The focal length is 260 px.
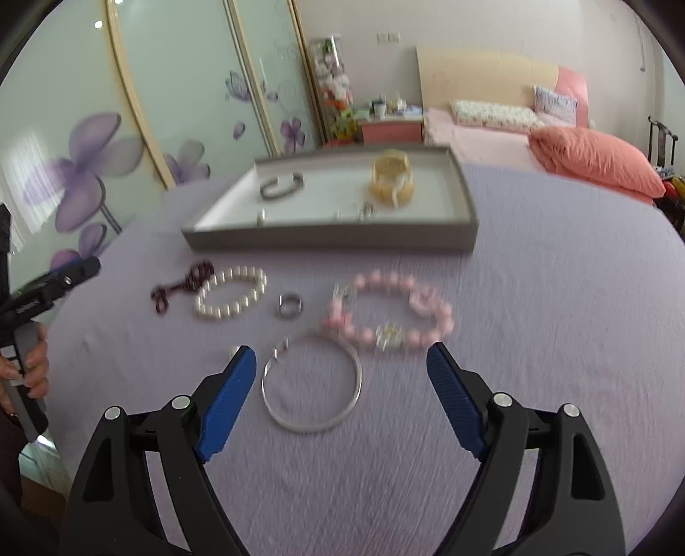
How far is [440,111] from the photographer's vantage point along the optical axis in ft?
5.218

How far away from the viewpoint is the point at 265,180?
401 mm

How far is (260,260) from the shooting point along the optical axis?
0.852ft

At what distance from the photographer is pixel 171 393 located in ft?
0.550

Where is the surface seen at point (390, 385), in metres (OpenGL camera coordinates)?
(0.030, -0.067, -0.153)

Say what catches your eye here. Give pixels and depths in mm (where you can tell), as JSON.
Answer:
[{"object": "small grey ring", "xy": [290, 305]}, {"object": "grey tray", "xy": [326, 240], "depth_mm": 231}, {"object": "yellow bangle", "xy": [392, 182]}, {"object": "grey open cuff", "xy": [281, 186], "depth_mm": 372}, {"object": "silver bangle", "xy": [311, 383]}, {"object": "pink bead bracelet", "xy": [390, 314]}]

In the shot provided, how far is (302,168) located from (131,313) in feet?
1.077

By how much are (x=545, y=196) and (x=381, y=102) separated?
190.7cm

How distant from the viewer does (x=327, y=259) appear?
24.3 centimetres

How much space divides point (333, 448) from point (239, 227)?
20.8cm

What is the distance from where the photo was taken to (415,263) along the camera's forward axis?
0.220 m

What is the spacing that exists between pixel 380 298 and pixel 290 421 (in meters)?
0.111

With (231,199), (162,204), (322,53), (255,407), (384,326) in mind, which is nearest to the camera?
(255,407)

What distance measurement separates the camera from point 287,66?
55.87 inches

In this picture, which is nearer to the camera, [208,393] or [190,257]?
[208,393]

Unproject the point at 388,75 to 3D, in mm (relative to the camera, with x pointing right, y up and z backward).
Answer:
(363, 1594, -1606)

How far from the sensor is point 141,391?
17.0cm

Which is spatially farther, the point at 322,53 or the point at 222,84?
the point at 322,53
